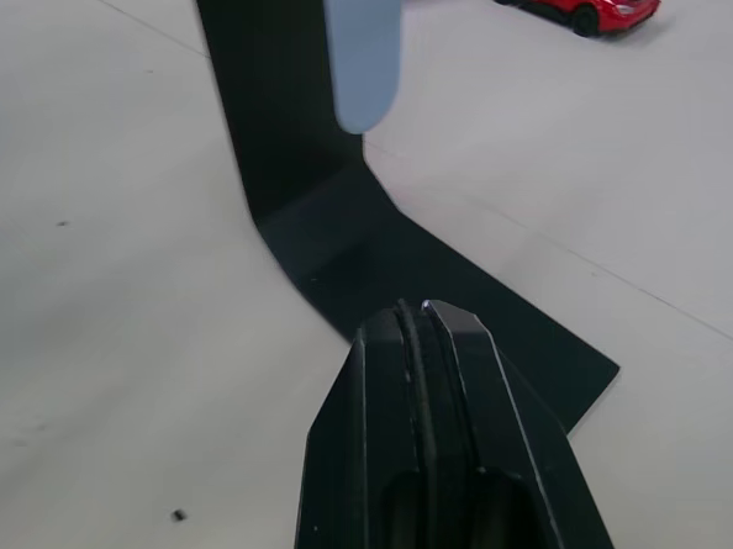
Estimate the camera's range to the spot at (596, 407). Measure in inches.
approximately 5.4 in

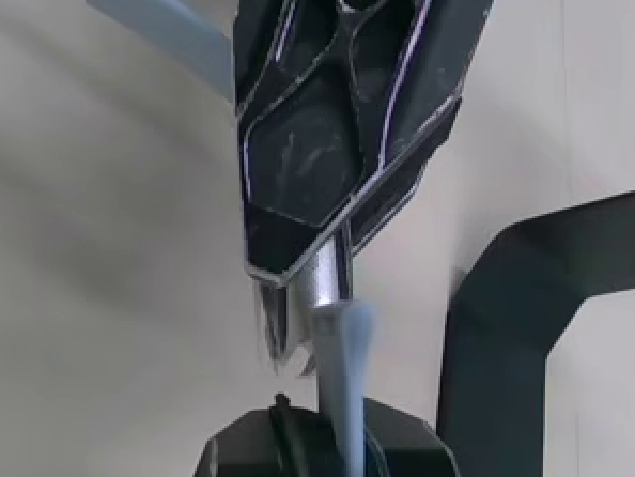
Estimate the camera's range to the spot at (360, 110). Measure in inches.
approximately 3.6 in

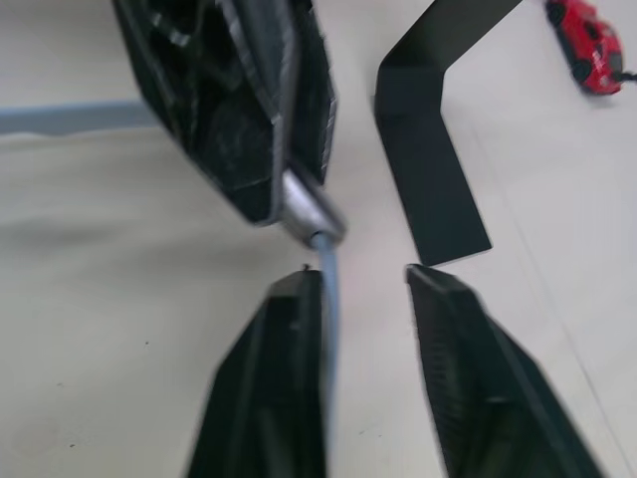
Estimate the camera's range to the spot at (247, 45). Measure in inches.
approximately 2.5 in

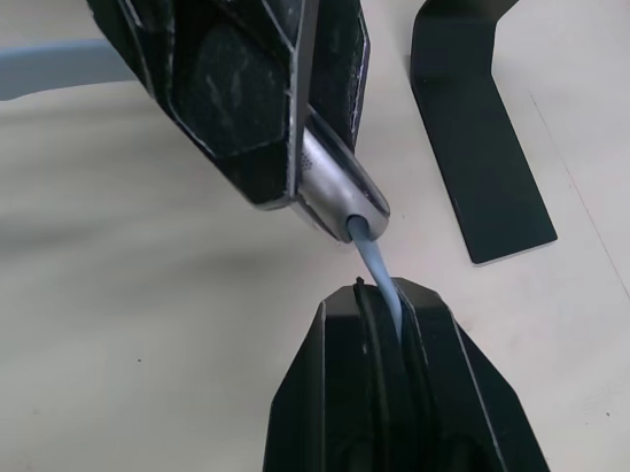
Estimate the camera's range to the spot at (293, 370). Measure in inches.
approximately 2.7 in

